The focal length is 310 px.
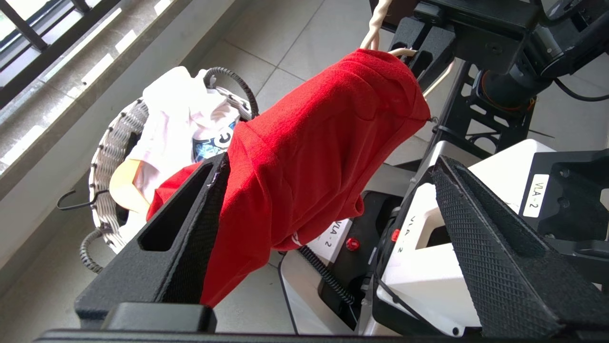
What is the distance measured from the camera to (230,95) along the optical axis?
65.7 cm

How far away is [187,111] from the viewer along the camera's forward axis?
632mm

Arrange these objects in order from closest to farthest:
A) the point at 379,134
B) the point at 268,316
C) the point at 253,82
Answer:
the point at 379,134 → the point at 268,316 → the point at 253,82

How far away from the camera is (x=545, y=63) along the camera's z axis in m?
0.471

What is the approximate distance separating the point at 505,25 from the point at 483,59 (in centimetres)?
3.3

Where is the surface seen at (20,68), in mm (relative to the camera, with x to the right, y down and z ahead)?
(-598, -228, 644)

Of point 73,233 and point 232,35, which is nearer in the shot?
point 73,233

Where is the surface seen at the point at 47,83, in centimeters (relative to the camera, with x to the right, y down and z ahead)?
(-58.9, -21.3, 69.8)

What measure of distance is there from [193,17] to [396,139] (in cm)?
95.5

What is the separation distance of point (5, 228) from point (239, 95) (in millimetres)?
699

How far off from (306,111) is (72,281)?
95.6 centimetres

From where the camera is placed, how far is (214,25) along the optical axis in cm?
106.0

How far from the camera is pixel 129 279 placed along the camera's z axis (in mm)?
68

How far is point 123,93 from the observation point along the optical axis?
32.46 inches

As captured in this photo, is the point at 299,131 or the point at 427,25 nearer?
the point at 299,131

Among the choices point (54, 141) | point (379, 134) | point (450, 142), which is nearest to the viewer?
point (379, 134)

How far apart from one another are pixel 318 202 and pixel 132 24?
2.762ft

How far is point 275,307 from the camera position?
852mm

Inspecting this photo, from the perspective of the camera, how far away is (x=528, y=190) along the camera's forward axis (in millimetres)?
254

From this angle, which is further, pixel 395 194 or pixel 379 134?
pixel 395 194

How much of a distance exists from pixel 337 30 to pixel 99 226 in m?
1.048

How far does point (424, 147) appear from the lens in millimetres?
1073

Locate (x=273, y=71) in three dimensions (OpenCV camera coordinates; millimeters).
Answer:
(-115, -376, 1105)
